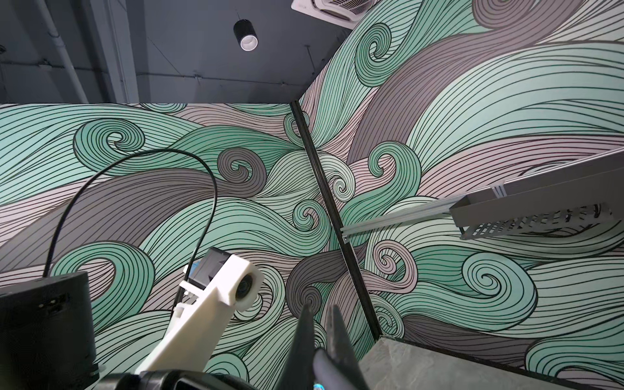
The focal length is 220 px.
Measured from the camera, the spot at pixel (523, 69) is 42.2 centimetres away.
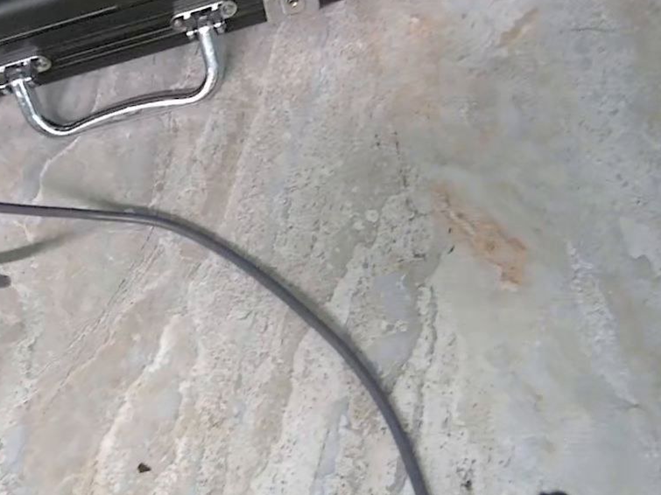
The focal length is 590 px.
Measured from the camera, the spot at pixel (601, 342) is 27.2 centimetres away.
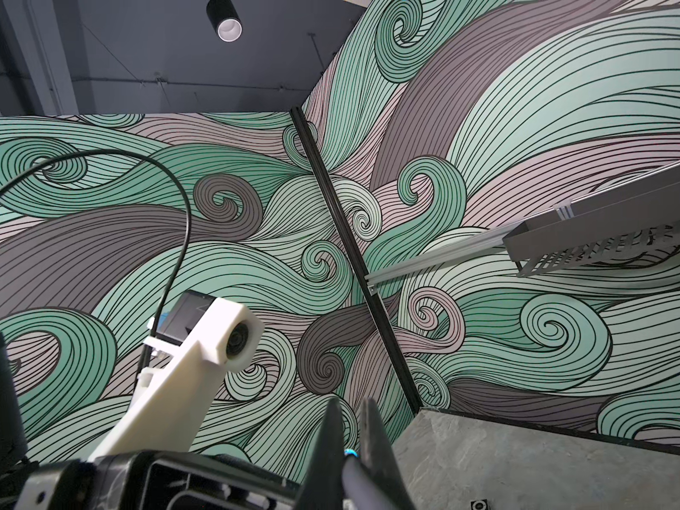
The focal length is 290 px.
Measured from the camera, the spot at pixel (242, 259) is 71.0 centimetres away.
